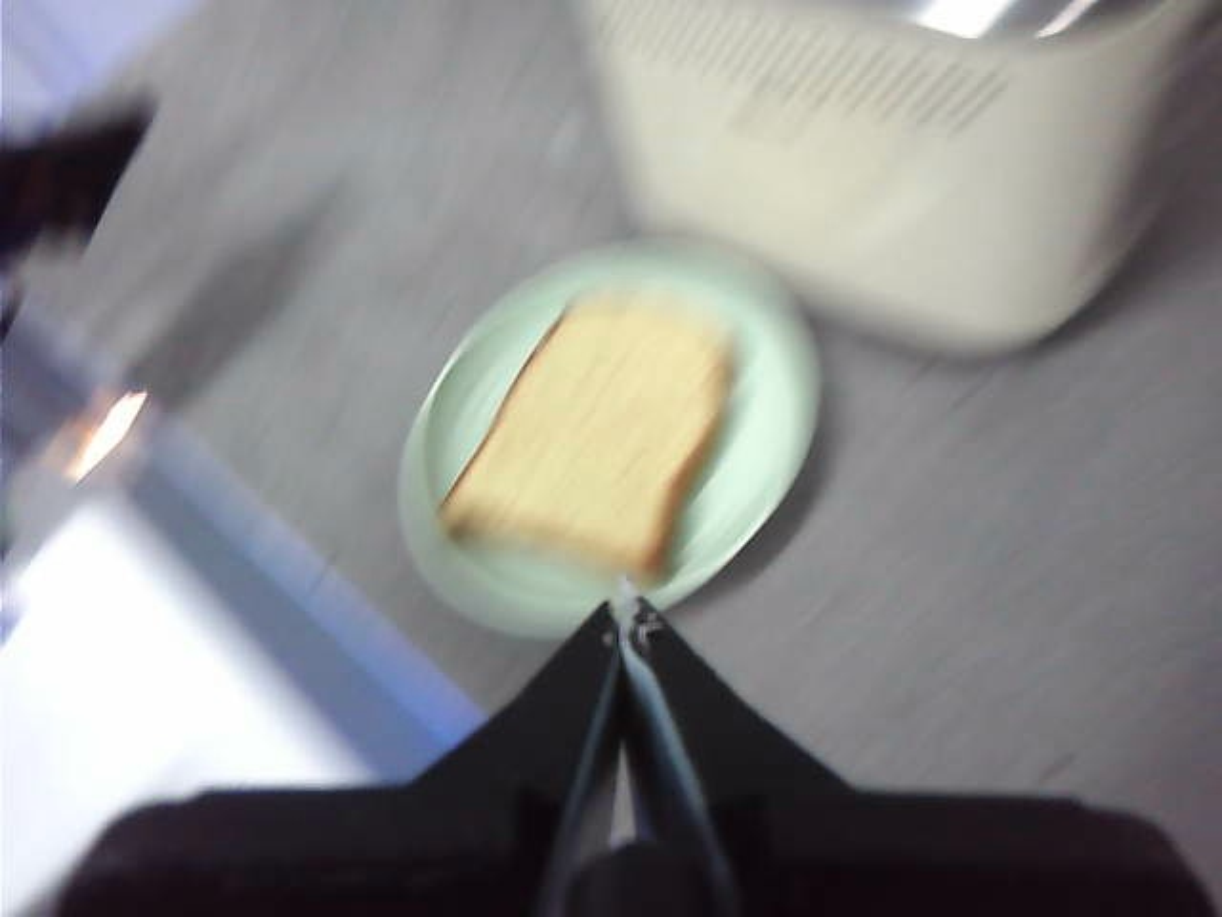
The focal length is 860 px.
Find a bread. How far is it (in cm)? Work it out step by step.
Pixel: (587, 459)
Edge pixels: (507, 396), (698, 467)
Size in the image = √((698 − 507)² + (467 − 396)²) = 204 px
Physical size ≈ 10.7 cm
Distance from the camera = focal length × physical size / size in the image = 860 × 10.7 / 204 = 45.1 cm
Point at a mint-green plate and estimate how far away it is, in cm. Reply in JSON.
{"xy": [520, 591], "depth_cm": 40.7}
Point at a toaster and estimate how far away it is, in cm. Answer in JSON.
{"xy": [944, 167], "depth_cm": 31.7}
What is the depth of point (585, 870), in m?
0.082
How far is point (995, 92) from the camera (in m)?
0.284
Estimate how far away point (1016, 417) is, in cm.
39.6
